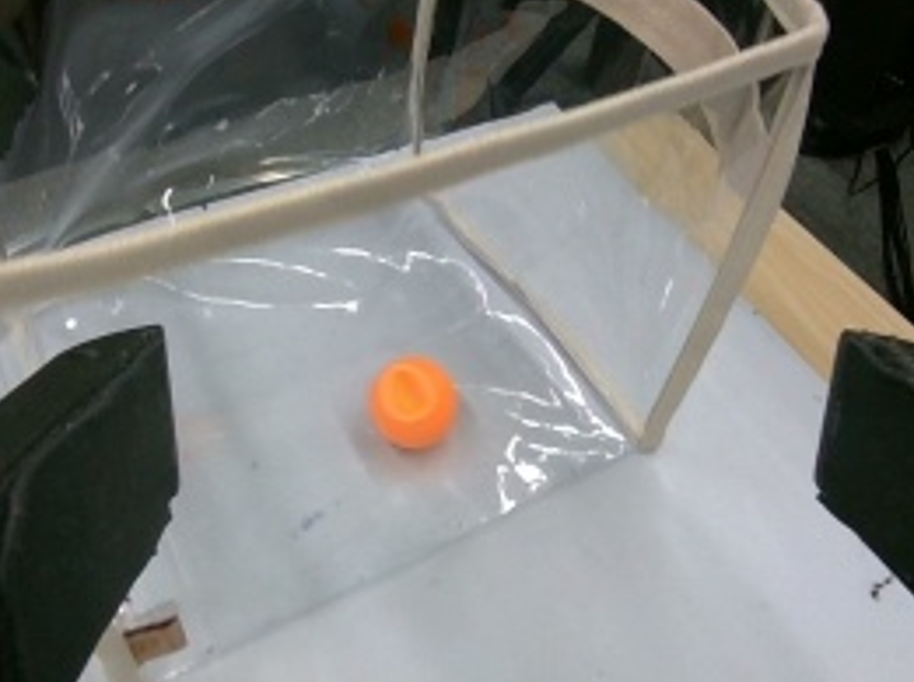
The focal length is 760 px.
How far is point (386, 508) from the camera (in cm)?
33.1
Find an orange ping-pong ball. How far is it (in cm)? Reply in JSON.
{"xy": [414, 396], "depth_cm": 34.2}
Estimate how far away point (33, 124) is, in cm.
30.2
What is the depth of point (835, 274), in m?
0.464
